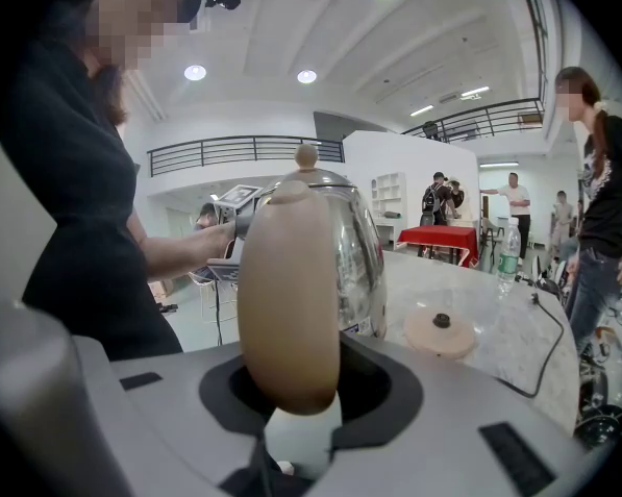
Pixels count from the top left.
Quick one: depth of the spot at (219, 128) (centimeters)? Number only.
359
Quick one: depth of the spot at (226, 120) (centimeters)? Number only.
362
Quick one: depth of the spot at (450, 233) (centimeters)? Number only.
120
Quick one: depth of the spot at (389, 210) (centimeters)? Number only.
393
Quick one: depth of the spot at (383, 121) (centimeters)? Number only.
530
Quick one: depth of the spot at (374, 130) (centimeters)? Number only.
560
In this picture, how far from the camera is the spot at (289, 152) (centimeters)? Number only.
461
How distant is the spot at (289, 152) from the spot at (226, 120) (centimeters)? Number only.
218
